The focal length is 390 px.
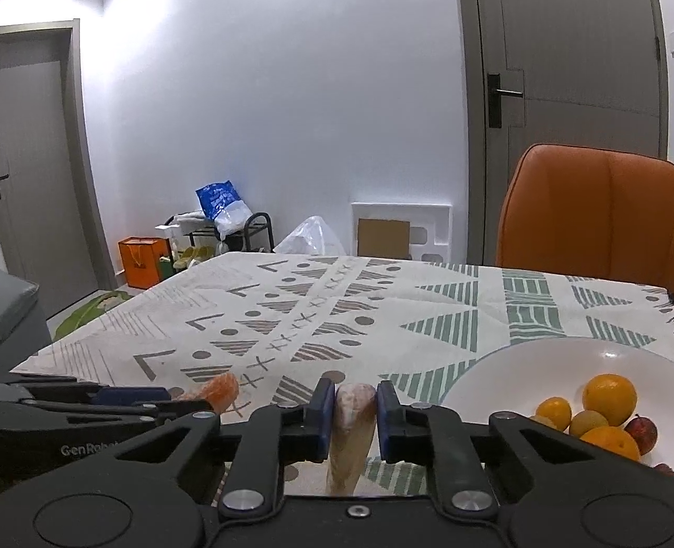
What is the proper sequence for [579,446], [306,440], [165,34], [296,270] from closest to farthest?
[579,446]
[306,440]
[296,270]
[165,34]

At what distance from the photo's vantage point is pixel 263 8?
5.242ft

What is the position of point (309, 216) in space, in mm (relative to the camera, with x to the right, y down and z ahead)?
(-137, -288, 1935)

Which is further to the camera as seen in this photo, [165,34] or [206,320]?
[165,34]

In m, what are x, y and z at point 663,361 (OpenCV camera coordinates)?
(0.232, 0.060, 0.201)

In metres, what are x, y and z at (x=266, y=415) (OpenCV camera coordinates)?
(-0.017, 0.034, 0.089)

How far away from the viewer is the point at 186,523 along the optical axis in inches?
1.83

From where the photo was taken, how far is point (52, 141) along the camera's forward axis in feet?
6.699

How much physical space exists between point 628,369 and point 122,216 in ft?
9.680

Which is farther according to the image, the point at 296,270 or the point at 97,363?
the point at 296,270

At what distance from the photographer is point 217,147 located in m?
2.000

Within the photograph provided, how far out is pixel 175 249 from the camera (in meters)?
2.090

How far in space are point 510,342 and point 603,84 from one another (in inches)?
59.18

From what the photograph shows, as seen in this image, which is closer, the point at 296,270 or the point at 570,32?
the point at 296,270

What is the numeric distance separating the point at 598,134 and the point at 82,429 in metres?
1.734

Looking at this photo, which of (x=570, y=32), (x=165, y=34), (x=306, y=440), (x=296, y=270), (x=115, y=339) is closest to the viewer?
(x=306, y=440)

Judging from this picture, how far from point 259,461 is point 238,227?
1.928 m

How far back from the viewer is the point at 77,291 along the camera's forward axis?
237.6cm

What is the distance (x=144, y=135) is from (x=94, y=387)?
2455 mm

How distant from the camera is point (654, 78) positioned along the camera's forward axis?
1.044 m

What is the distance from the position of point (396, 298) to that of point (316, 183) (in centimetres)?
151.7

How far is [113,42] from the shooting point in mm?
2015

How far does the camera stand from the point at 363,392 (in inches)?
5.01
